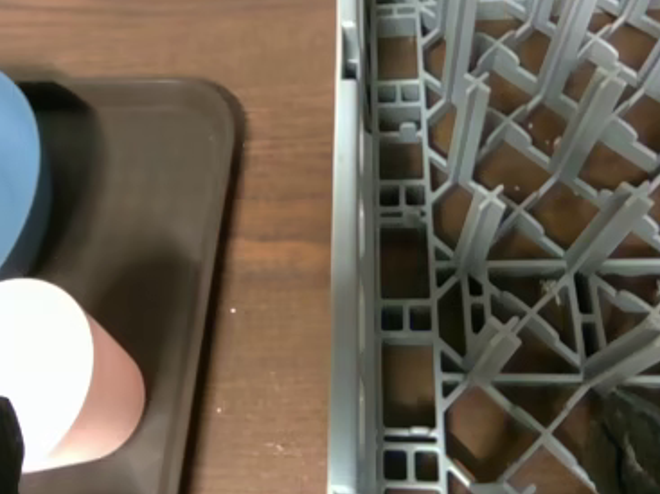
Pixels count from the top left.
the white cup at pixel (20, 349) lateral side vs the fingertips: left
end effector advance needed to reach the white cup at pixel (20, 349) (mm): 116
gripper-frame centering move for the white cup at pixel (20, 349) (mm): left 109, then down 65
